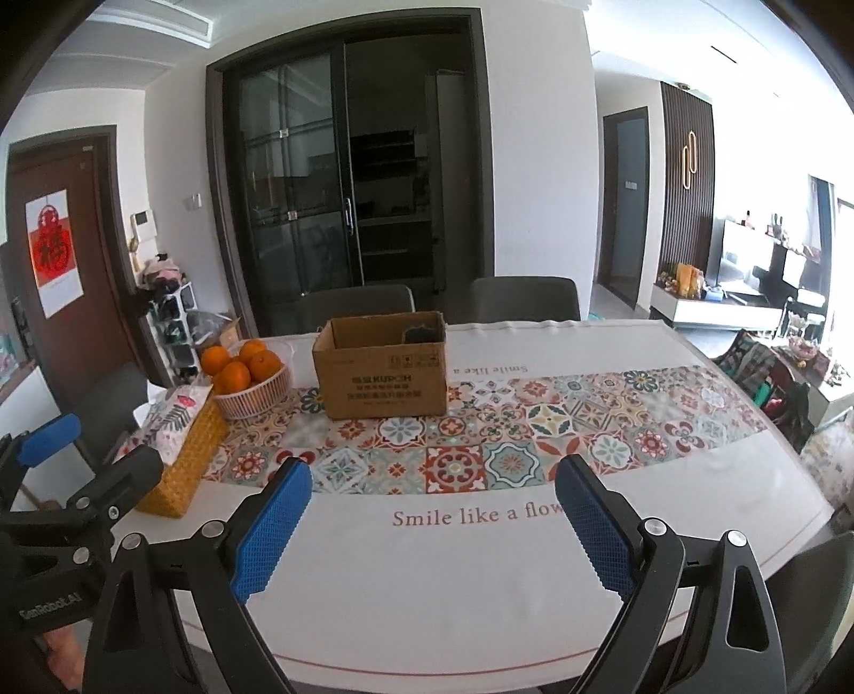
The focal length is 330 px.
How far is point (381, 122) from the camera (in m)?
1.634
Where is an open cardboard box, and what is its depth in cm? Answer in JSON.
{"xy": [383, 367], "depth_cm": 55.3}
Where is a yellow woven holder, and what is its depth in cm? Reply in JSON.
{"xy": [182, 446], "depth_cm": 43.3}
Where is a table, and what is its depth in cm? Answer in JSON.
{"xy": [481, 577], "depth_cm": 34.4}
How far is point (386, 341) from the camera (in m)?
0.687
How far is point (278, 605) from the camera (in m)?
0.302
